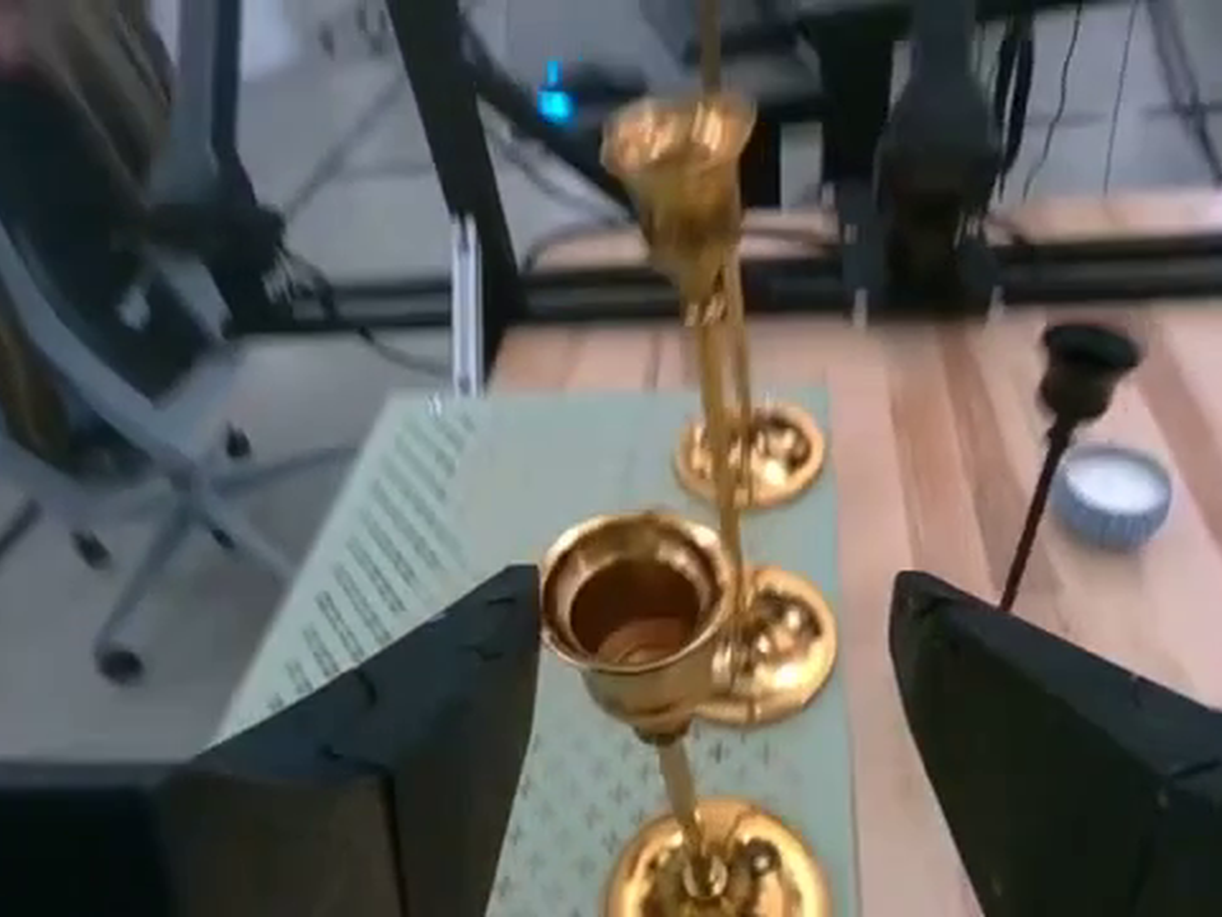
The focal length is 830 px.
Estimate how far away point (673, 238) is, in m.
0.184
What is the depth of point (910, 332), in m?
0.669
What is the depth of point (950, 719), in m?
0.087
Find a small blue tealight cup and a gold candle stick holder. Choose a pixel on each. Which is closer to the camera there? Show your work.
Small blue tealight cup: at (1111, 485), depth: about 48.5 cm
Gold candle stick holder: at (767, 671), depth: about 28.4 cm
Compare the depths: 28.4 < 48.5
Closer to the camera: gold candle stick holder
